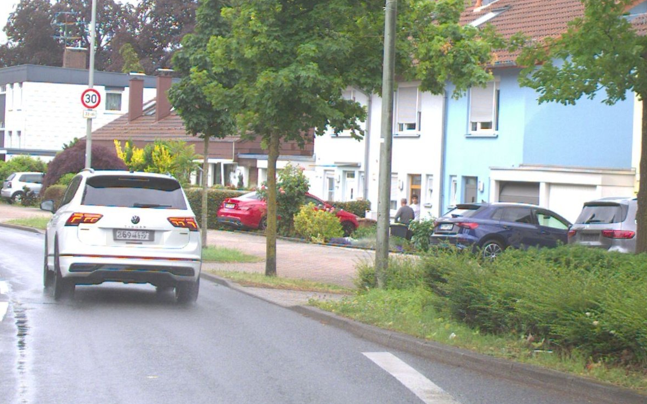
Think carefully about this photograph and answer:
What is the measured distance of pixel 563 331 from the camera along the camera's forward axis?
14855mm

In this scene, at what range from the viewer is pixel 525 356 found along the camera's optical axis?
593 inches

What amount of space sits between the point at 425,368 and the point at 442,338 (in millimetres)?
1433

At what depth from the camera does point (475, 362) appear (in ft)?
50.6

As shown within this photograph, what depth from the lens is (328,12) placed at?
1213 inches

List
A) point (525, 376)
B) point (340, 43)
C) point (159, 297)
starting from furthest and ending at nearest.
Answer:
point (340, 43) → point (159, 297) → point (525, 376)

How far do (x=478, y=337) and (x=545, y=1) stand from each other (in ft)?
130

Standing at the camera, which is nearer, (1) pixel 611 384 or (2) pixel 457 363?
(1) pixel 611 384

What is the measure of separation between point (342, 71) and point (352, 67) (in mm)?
343

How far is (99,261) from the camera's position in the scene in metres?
22.3

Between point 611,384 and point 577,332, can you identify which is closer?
point 611,384

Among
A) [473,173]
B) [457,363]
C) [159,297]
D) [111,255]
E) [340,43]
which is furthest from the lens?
[473,173]

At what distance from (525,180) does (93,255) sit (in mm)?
27539

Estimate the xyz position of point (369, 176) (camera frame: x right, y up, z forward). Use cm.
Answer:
(147, 82, 5998)

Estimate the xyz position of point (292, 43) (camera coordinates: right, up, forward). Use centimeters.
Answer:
(-50, 255, 3032)

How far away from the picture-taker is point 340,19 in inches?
1226

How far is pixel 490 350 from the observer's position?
1566cm

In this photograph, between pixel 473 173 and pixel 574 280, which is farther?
pixel 473 173

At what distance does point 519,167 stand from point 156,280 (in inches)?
1048

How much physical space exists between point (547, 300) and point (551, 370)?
47.6 inches

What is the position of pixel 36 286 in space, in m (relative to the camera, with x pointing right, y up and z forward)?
(-3.92, -1.15, 25.58)

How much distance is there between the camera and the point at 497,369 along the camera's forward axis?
14.9 meters

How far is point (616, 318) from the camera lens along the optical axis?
14.0 meters
